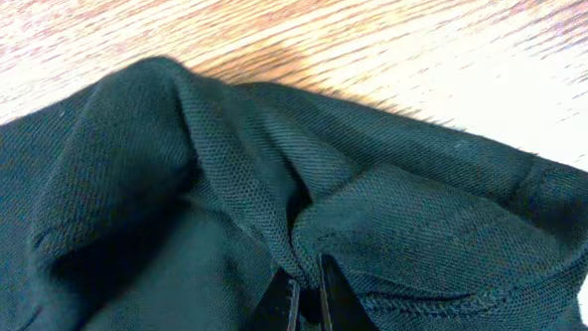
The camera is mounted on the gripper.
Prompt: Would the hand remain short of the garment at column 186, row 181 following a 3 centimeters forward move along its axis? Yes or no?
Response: No

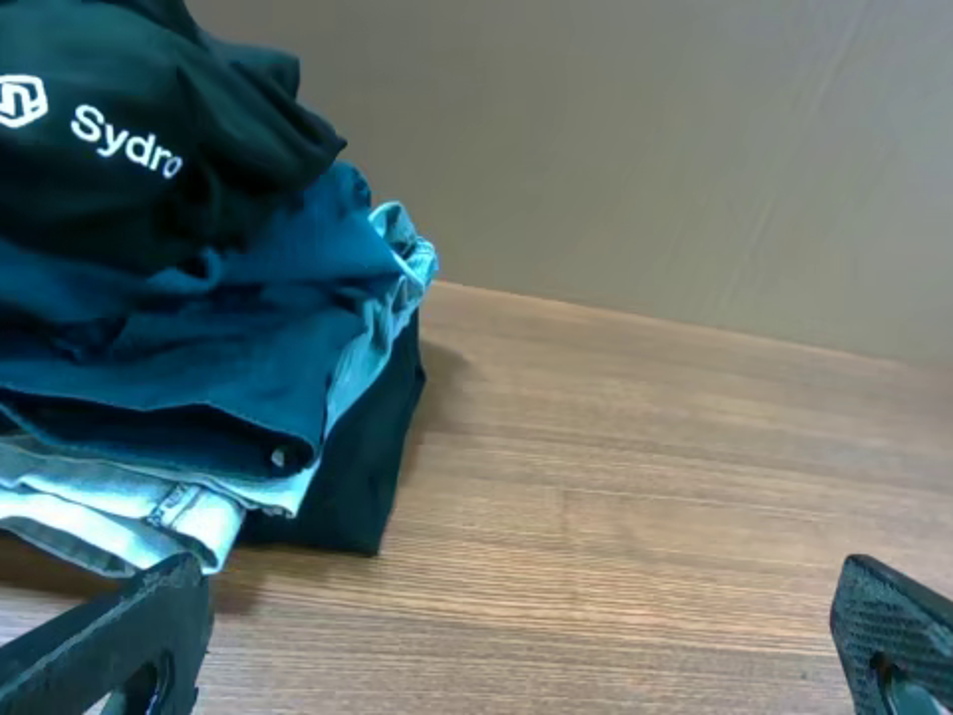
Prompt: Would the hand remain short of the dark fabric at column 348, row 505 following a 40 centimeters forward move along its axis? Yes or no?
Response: No

